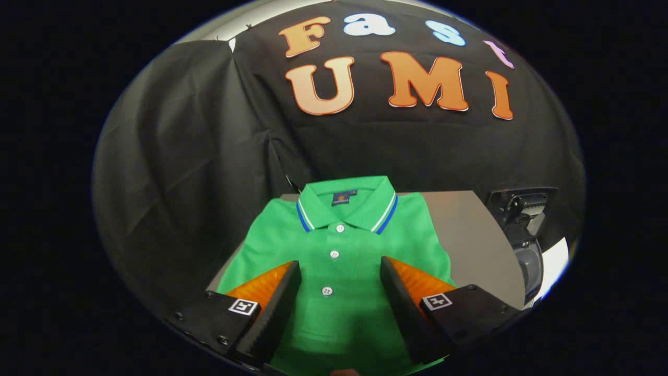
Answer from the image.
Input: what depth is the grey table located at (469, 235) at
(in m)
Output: 0.189 m
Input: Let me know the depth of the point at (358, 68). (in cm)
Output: 56.5 cm
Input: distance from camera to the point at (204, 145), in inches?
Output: 22.7 in
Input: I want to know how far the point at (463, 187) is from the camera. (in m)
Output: 0.779 m
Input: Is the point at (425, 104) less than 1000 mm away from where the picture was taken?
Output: Yes
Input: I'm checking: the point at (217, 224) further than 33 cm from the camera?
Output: Yes
